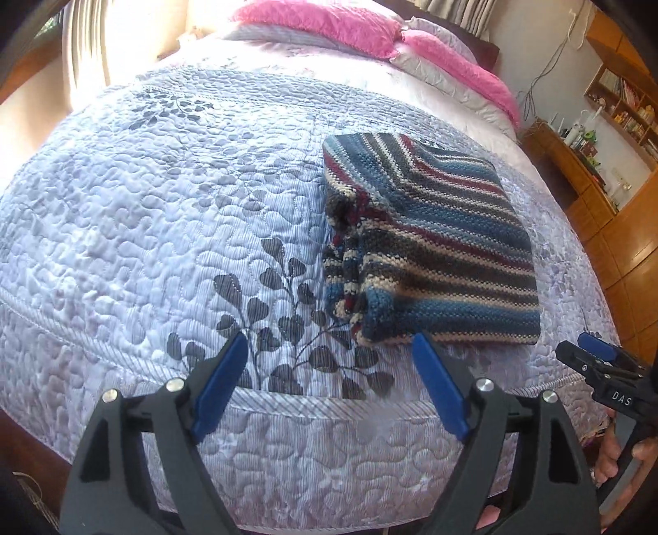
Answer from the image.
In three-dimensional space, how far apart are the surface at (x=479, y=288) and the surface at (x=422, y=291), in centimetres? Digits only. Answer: 7.5
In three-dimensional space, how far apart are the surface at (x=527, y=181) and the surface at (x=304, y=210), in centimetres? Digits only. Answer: 73.8
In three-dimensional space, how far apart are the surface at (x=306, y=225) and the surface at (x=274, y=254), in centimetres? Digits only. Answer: 5.1
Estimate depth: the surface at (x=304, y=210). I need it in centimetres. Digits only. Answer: 27.1
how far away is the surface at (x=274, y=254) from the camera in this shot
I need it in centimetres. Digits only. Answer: 23.1
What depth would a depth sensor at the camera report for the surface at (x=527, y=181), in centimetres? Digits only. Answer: 57.2
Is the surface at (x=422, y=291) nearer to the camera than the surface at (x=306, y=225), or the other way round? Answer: surface at (x=422, y=291)
